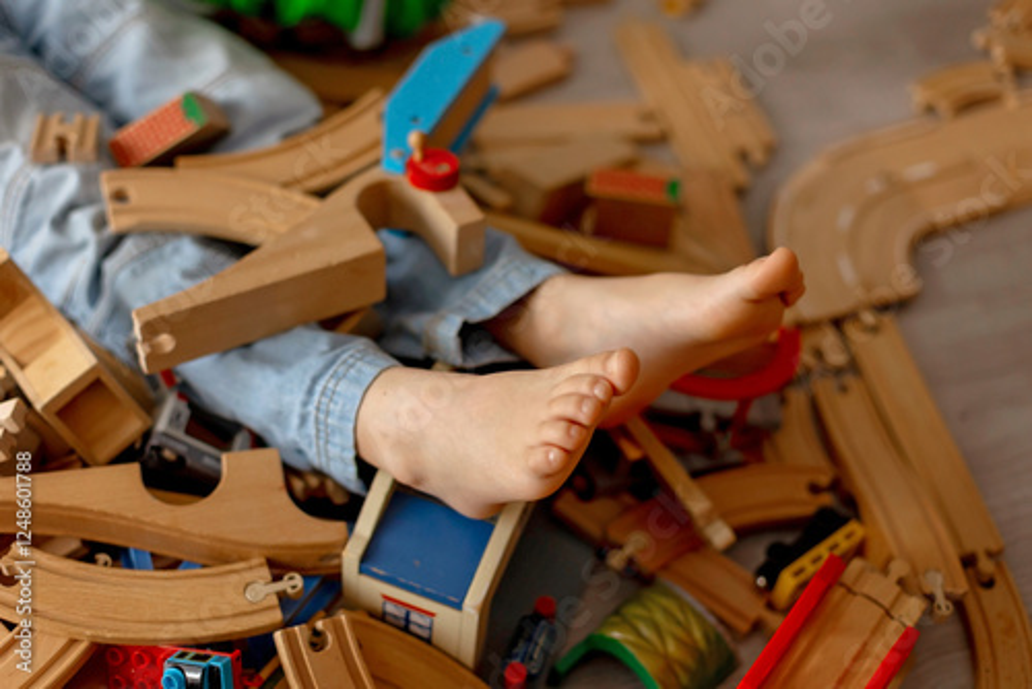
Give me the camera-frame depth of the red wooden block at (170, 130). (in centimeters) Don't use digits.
Seventy-nine centimetres.

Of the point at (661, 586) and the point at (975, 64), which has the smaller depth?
The point at (661, 586).

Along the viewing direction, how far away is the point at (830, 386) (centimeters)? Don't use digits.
Eighty-two centimetres.

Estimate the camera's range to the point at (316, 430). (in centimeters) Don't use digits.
Seventy centimetres.

